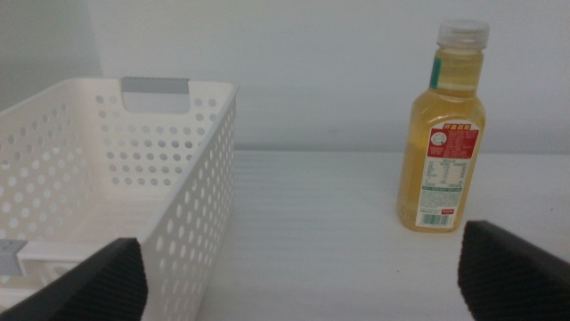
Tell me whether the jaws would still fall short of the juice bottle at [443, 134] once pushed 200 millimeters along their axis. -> Yes
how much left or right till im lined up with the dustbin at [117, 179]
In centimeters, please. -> 19.1 centimeters to the left
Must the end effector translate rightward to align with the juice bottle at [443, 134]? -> Yes
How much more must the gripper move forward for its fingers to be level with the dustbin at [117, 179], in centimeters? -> 31.6 centimeters
